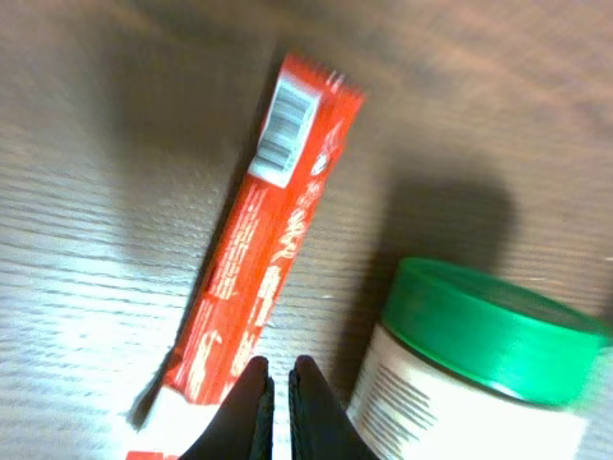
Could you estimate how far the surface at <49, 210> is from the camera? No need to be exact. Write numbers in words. one hundred thirty millimetres
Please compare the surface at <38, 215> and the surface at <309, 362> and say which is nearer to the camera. the surface at <309, 362>
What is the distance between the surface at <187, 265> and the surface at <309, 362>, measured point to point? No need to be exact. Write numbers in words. seventy-five millimetres
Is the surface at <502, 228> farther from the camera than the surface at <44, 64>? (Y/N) Y
